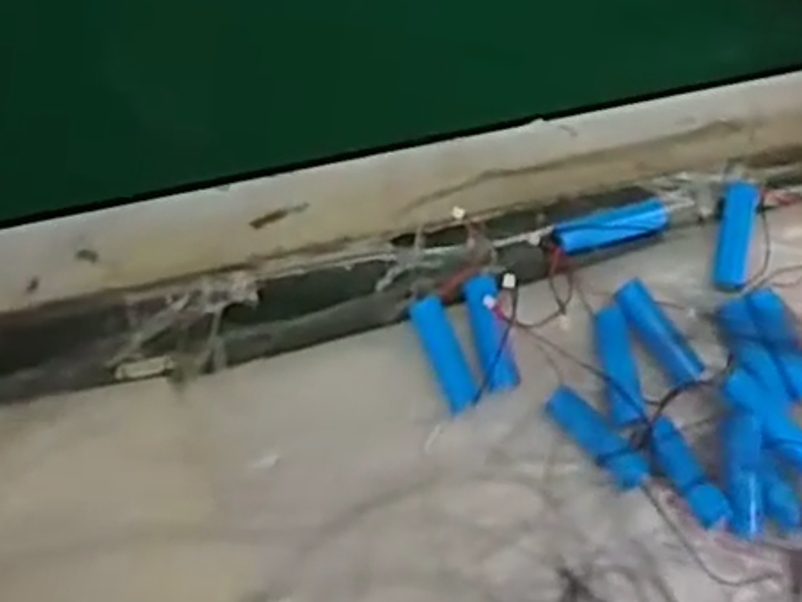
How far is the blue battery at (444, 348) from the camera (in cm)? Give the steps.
Edge pixels: (421, 298), (468, 409)
True size: about 5.1 cm
Size in pixels = sqrt((468 - 421)^2 + (409 - 298)^2) = 121 px
Focal length: about 1140 px
Depth = focal length * true size / size in pixels = 1140 * 5.1 / 121 = 48.0 cm
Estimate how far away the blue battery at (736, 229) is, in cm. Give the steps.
Edge pixels: (741, 180), (729, 293)
True size: about 5.1 cm
Size in pixels = sqrt((741 - 729)^2 + (293 - 180)^2) = 114 px
Depth = focal length * true size / size in pixels = 1140 * 5.1 / 114 = 51.0 cm
